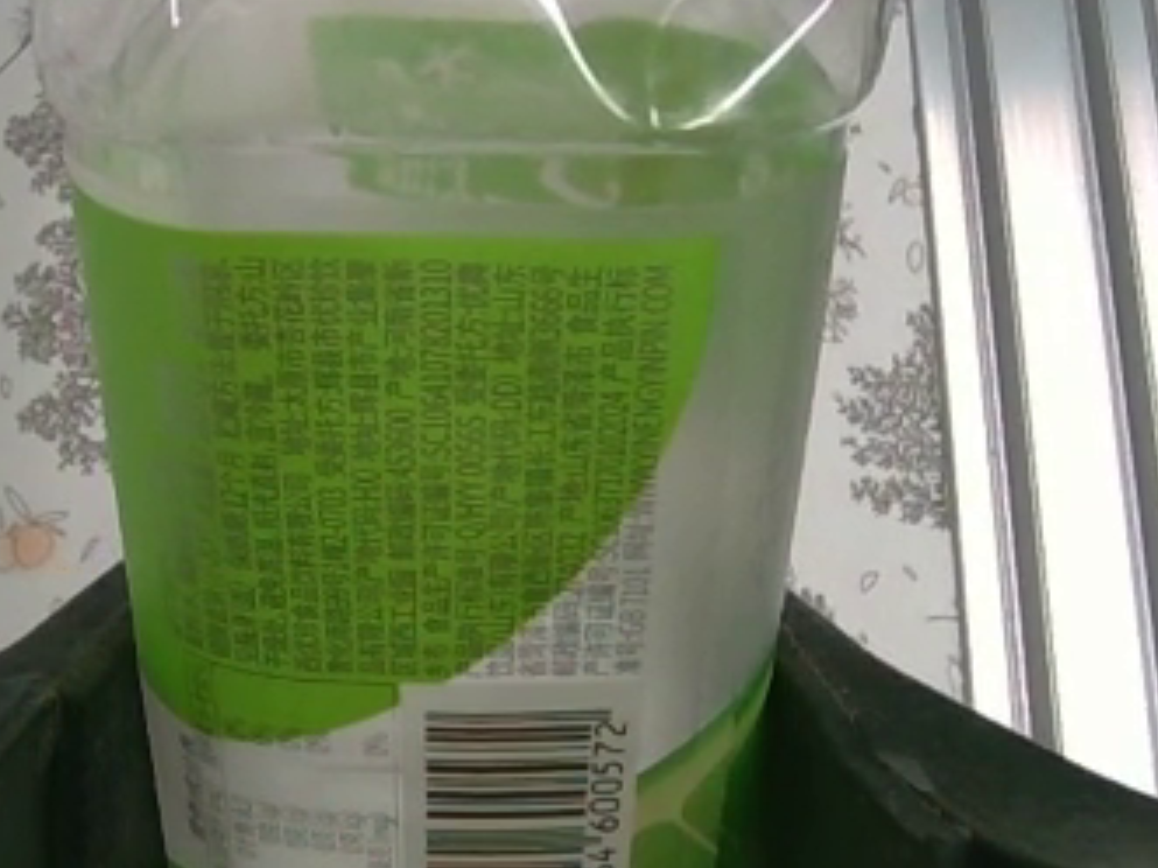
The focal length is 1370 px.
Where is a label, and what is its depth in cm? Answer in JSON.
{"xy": [390, 442], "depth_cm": 8.8}
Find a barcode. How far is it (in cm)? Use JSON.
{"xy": [505, 775], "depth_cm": 9.9}
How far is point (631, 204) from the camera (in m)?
0.080
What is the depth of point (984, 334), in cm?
32.7
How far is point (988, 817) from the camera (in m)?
0.076
